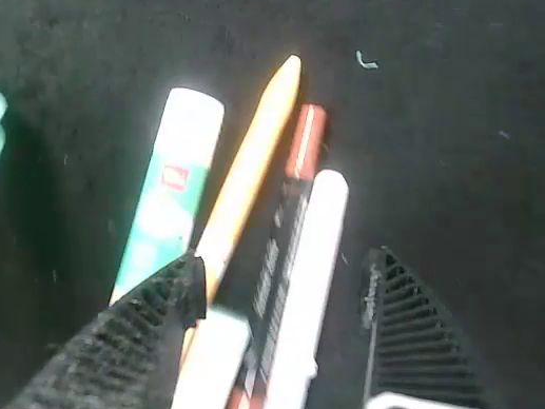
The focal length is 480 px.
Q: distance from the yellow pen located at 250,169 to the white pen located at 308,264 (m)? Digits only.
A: 0.040
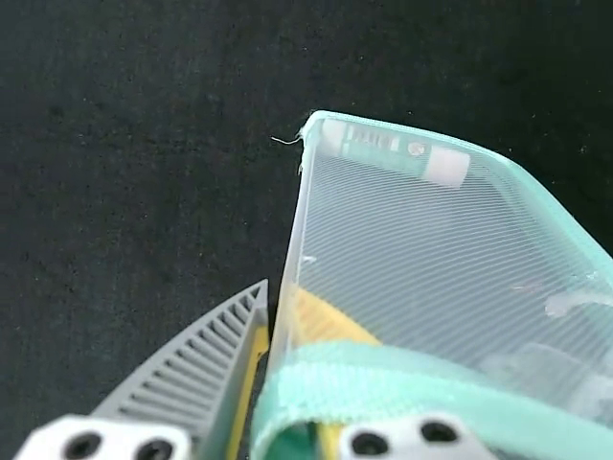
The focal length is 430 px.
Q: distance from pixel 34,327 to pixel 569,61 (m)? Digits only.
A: 0.327
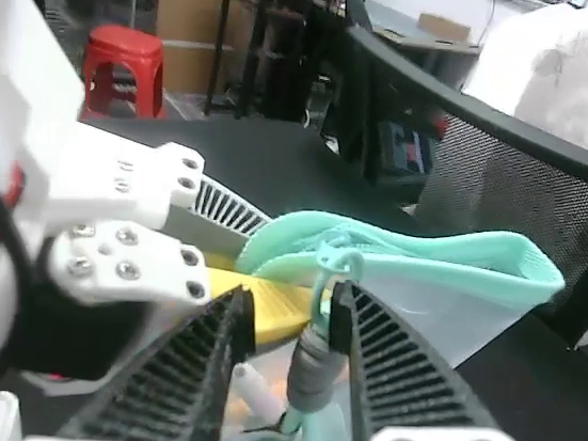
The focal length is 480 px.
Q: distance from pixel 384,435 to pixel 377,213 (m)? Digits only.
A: 0.552
